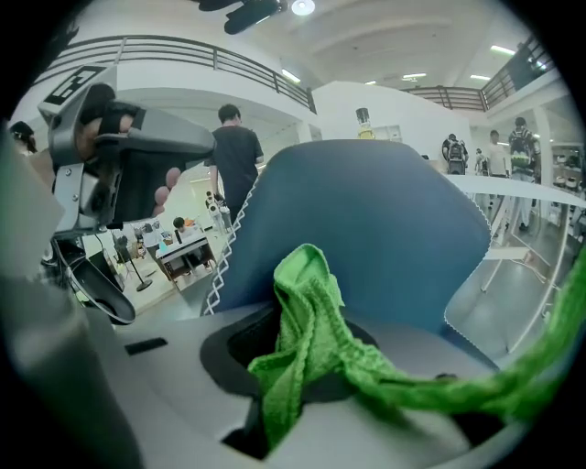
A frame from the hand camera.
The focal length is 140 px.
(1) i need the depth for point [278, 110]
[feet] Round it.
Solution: 7 ft
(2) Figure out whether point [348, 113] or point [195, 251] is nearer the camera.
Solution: point [195, 251]
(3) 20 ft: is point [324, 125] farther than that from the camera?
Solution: no
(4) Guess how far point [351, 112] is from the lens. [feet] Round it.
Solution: 8 ft
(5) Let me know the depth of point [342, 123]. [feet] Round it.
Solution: 9 ft
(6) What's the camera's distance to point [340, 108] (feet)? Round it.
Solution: 8 ft
